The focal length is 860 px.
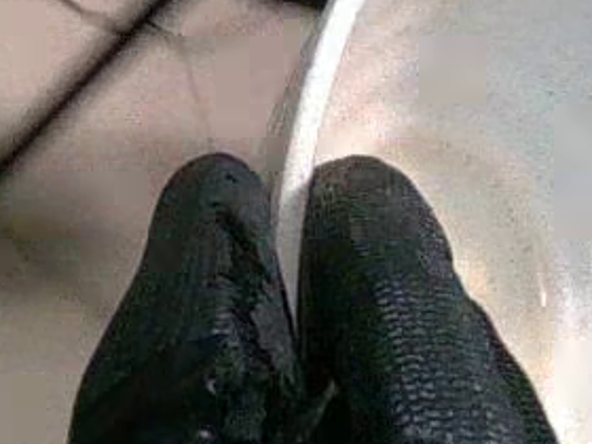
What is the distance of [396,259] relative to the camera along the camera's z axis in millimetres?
73

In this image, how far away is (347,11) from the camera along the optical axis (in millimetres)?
89

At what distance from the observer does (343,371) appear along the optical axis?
0.068m

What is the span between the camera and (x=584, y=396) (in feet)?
0.566

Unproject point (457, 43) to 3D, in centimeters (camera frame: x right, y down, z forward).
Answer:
(2.8, -3.1, 15.0)

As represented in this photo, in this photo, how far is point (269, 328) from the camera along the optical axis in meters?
0.068

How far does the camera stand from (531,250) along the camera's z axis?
17.4 cm

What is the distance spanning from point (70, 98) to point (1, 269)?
230 mm

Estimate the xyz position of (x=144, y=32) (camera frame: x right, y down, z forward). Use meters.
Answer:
(-0.141, -0.177, 0.779)

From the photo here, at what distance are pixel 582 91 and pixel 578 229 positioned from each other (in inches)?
1.08

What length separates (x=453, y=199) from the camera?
0.162 m

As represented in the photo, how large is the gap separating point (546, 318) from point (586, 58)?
0.166ft

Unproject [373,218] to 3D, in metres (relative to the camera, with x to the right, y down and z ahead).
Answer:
(0.007, 0.000, 0.078)

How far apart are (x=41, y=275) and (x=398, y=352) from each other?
0.970 meters

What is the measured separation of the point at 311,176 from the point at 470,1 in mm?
73

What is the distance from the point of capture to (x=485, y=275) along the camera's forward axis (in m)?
0.167

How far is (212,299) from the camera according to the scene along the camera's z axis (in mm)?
67
